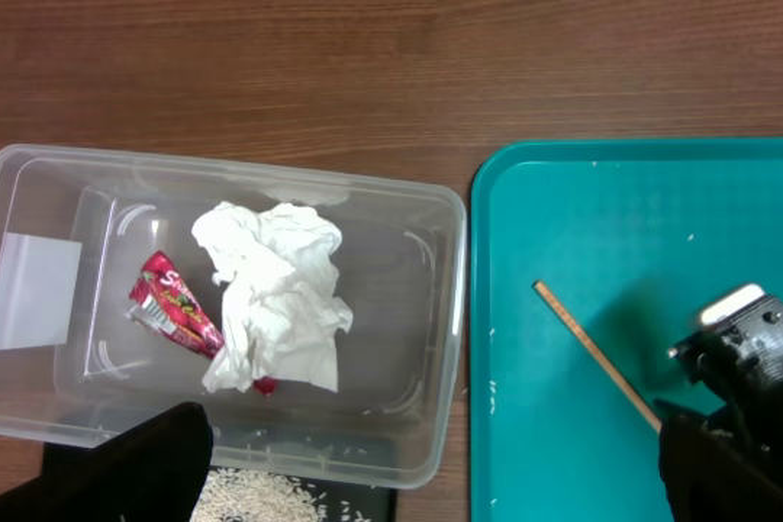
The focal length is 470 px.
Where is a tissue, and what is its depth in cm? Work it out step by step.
Location: (270, 247)
Opposite edges: (267, 212), (280, 378)
Span in pixels = √((280 - 267)² + (378 - 212)²) = 167 px
Actual span ≈ 12.6 cm
Distance = focal length × actual span / span in pixels = 470 × 12.6 / 167 = 35.5 cm
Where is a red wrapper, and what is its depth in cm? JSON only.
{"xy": [167, 312], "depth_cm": 35.3}
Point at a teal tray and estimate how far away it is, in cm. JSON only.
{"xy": [647, 222], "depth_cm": 38.7}
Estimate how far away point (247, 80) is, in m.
0.416
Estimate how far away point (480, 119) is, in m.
0.404
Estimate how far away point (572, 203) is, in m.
0.390
